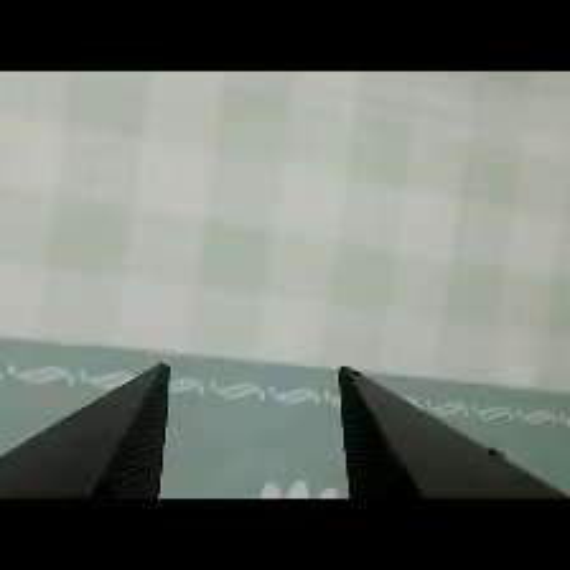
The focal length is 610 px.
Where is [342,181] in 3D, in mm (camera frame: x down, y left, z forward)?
(-65, -44, 350)

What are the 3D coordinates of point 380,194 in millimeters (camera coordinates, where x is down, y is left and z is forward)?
(-58, -67, 356)

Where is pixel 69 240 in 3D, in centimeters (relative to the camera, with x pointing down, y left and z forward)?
(-2.8, 10.0, 31.2)

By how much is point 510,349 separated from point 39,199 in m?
0.292

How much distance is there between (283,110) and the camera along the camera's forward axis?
1.107 feet

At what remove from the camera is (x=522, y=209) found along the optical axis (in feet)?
1.253

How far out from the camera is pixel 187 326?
0.331 metres

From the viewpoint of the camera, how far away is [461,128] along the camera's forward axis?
0.367 m

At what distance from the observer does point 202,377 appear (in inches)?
13.19

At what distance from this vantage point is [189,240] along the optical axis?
328 millimetres

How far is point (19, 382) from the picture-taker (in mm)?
310

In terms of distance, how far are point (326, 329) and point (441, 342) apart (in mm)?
75

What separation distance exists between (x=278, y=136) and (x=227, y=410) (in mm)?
155

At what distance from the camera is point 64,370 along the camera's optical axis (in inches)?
12.43

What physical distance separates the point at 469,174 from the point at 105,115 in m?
0.214

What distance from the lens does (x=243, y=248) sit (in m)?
0.337

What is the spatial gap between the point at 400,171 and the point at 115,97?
6.50 inches

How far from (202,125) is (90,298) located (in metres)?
0.109
